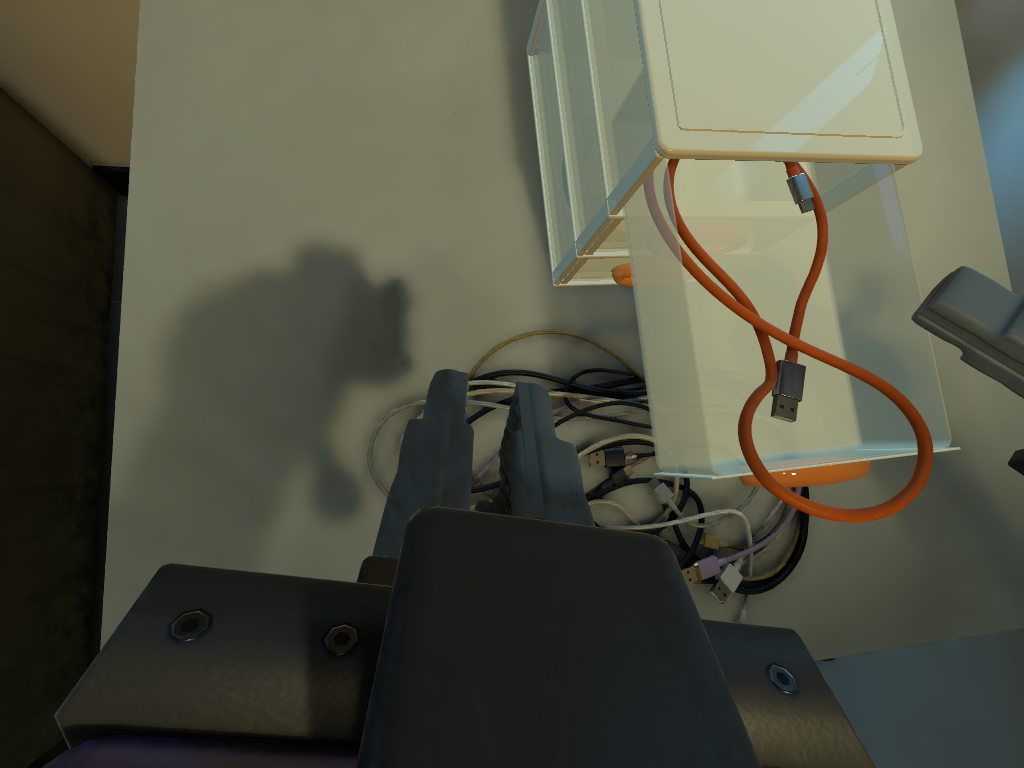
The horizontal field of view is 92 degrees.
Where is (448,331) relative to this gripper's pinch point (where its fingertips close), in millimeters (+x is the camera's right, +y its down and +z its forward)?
(-41, -50, 225)

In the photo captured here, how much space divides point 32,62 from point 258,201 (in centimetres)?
70.0

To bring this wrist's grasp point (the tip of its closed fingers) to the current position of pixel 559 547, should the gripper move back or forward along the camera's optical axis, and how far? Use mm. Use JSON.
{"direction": "back", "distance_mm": 105}

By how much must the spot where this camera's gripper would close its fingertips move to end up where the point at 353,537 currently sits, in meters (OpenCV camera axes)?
(-0.104, 0.100, 0.190)

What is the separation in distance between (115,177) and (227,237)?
912 millimetres

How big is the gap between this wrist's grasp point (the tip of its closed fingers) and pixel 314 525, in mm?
244

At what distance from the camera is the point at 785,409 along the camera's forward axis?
10.69 inches

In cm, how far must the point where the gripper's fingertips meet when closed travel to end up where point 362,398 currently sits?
22.9

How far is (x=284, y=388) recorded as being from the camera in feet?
1.159

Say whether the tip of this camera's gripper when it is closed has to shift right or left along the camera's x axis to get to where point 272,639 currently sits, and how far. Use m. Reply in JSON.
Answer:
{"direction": "left", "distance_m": 0.020}

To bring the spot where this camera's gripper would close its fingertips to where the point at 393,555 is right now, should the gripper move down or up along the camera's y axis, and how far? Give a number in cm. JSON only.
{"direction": "down", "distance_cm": 2.1}

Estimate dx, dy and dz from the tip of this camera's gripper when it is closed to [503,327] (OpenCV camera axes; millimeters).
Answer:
(2, -54, 234)

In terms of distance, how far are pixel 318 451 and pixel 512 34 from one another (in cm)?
39.1

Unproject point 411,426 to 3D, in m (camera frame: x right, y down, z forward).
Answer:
(-0.024, 0.010, 0.119)

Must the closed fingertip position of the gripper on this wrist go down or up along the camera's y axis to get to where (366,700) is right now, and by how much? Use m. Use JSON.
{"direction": "down", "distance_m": 0.027}

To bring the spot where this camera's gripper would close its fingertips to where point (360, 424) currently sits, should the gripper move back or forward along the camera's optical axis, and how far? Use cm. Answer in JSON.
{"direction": "forward", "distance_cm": 20.2}

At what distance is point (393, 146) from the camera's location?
15.58 inches

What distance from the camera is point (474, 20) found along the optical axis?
427 mm

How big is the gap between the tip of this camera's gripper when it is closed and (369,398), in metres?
0.228

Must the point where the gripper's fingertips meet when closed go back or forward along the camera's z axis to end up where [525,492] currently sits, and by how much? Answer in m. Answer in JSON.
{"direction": "back", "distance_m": 0.050}
